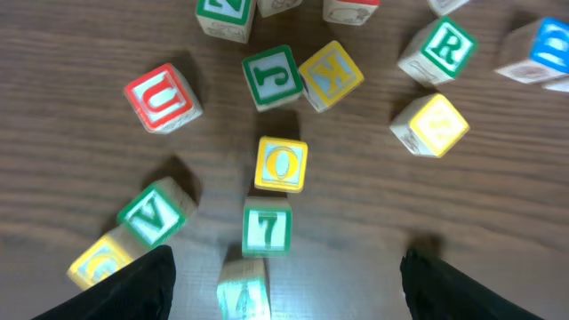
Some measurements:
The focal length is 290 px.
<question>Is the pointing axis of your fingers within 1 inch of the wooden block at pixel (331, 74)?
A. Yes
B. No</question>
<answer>B. No</answer>
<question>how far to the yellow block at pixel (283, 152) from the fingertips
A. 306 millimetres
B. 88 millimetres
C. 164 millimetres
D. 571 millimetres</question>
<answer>B. 88 millimetres</answer>
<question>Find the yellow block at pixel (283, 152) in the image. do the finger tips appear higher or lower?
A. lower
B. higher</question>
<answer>A. lower</answer>
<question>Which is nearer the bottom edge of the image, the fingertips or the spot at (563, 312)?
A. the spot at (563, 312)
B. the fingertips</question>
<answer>A. the spot at (563, 312)</answer>
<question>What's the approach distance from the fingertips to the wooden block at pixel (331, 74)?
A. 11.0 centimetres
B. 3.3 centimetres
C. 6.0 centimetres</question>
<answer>A. 11.0 centimetres</answer>
